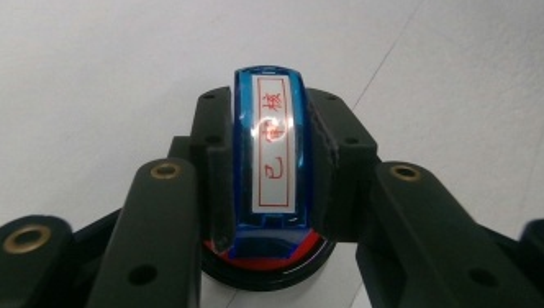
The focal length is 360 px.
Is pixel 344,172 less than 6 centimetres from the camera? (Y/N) N
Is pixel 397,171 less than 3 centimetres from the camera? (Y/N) N
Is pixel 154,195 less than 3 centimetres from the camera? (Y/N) N
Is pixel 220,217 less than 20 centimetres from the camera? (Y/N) Y
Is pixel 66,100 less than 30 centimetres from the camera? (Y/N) Y
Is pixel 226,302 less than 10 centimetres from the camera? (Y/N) N
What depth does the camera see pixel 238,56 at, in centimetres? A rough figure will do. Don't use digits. eighteen centimetres
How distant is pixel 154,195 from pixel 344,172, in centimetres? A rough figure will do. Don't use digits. four centimetres
